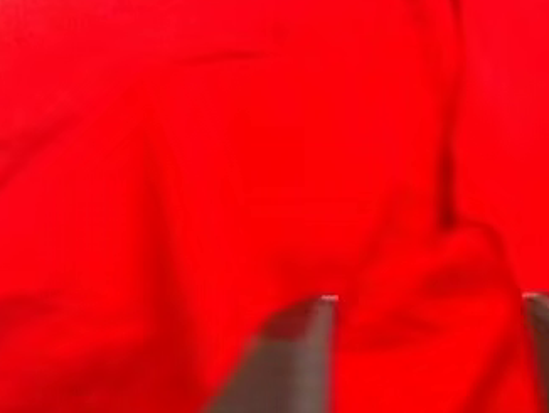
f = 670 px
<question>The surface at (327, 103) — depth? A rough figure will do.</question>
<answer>about 191 mm</answer>
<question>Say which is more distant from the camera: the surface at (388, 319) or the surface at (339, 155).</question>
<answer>the surface at (339, 155)</answer>
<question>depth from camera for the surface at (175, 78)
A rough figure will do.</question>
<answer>about 183 mm</answer>
